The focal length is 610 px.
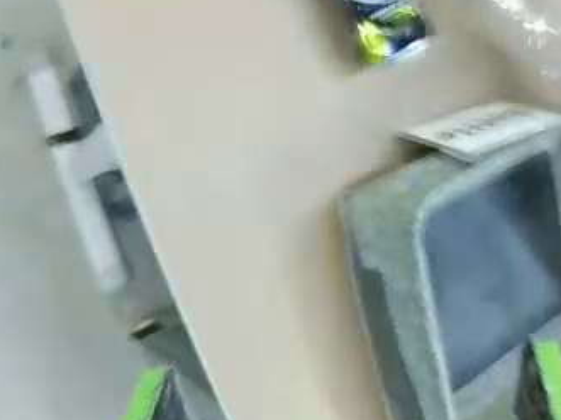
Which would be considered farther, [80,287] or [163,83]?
[80,287]

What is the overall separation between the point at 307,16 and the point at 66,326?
944 millimetres

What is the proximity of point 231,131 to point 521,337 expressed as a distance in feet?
1.083

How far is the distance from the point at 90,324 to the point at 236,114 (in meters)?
0.911

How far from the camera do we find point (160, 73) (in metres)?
0.380

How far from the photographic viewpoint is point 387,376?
44.1cm

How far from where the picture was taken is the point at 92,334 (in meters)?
1.192

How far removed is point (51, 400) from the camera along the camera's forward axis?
45.25 inches

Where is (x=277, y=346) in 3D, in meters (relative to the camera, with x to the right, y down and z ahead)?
(-0.002, 0.094, 0.419)

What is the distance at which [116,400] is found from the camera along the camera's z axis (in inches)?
47.68

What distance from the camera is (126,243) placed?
4.000ft

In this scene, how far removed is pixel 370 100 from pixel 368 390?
0.719 ft

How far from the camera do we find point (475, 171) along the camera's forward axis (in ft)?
1.266

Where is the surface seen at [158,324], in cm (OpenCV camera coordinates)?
(-25.1, 23.8, 124.4)

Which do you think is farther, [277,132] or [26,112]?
[26,112]

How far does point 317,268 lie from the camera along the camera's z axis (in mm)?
433

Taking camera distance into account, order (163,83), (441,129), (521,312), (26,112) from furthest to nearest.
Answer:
1. (26,112)
2. (521,312)
3. (441,129)
4. (163,83)

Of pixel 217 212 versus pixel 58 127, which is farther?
pixel 58 127

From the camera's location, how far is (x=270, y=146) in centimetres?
41.6

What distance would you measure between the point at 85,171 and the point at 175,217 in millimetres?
853

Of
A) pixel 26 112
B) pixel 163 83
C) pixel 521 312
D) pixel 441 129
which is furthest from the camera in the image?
pixel 26 112

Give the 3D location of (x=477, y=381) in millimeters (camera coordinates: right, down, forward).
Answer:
(171, 147, 499)

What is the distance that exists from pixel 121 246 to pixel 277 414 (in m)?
0.861
